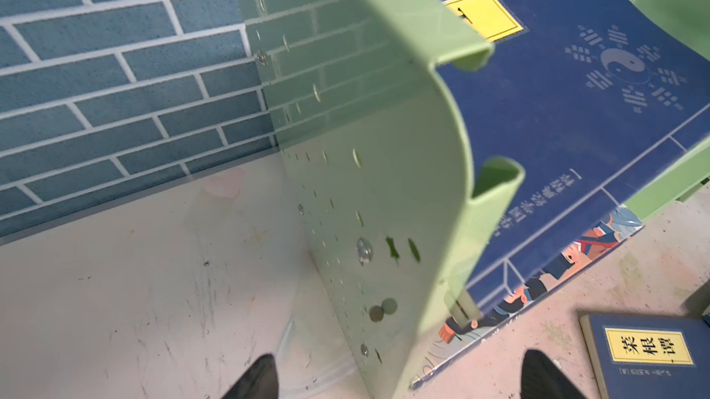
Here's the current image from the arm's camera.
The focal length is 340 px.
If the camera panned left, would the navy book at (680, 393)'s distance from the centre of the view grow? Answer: Yes.
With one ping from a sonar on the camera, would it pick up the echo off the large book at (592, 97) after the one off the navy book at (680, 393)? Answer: No.
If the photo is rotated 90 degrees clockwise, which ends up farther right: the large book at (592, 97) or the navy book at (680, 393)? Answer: The large book.
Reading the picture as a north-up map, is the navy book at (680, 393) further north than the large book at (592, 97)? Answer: No.
